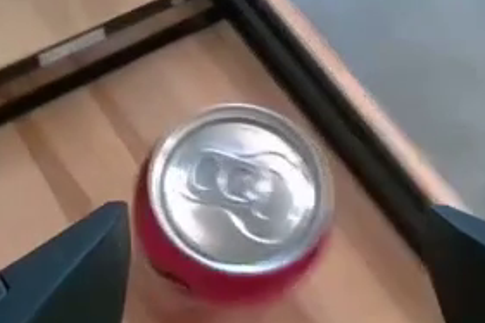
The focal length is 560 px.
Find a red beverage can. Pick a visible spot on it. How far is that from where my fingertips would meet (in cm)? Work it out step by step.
Where the fingertips would meet: pixel (293, 228), depth ≈ 10.9 cm
Red beverage can: pixel (233, 183), depth ≈ 17.0 cm
Ahead = object depth - fingertip depth = 17.0 - 10.9 = 6.1 cm
Right of the fingertips ≈ -1.2 cm
Down from the fingertips ≈ -0.3 cm
Total distance = √(ahead² + right² + down²) = √(6.1² + (-1.2)² + (-0.3)²) = 6.2 cm
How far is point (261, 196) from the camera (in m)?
0.169
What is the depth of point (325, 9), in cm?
153.1
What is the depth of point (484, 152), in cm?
138.9
